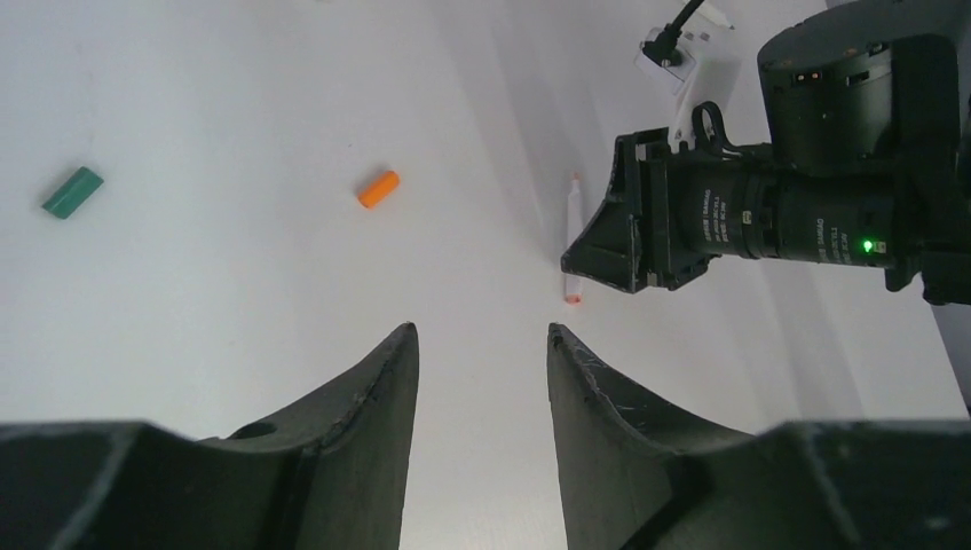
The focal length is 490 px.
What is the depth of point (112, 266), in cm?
27.7
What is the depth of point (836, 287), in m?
0.534
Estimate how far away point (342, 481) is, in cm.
6.7
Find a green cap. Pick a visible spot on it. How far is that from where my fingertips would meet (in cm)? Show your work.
Where the fingertips would meet: at (482, 335), depth ≈ 14.9 cm
Green cap: at (72, 191), depth ≈ 27.0 cm
Forward = object depth - fingertip depth = 27.0 - 14.9 = 12.1 cm
Right of the fingertips ≈ -22.9 cm
Down from the fingertips ≈ -6.5 cm
Total distance = √(forward² + right² + down²) = √(12.1² + (-22.9)² + (-6.5)²) = 26.7 cm
